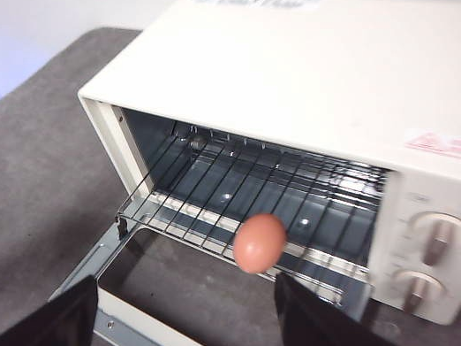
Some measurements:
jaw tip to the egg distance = 0.248 m.
